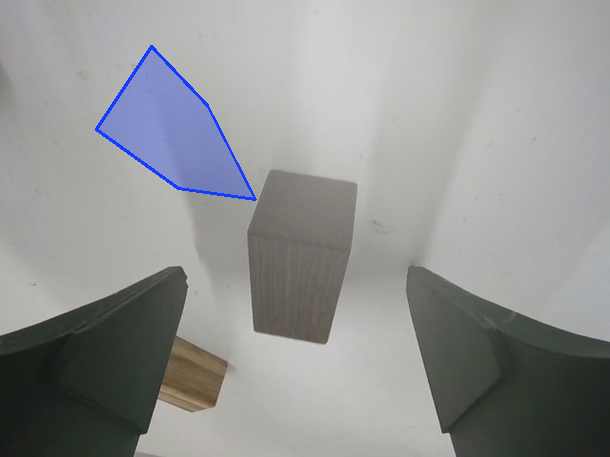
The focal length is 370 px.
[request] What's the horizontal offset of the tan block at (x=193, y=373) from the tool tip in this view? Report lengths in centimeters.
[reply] 6.5 cm to the left
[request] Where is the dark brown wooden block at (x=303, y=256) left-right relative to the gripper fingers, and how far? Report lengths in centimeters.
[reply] 0.5 cm to the right
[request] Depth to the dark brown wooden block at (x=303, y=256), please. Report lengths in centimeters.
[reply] approximately 10.7 cm
